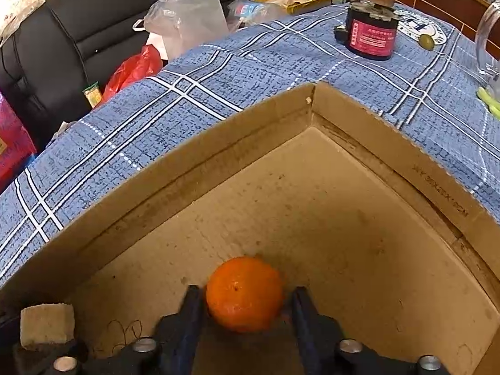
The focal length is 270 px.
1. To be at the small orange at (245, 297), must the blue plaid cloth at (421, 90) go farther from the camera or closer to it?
Closer.
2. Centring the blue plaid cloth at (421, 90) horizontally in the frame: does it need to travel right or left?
Left.
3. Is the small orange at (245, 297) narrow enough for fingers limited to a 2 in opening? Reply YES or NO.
YES.
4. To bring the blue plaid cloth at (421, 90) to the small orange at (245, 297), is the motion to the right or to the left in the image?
Left.
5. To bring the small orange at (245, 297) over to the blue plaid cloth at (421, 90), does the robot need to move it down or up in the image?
Up.
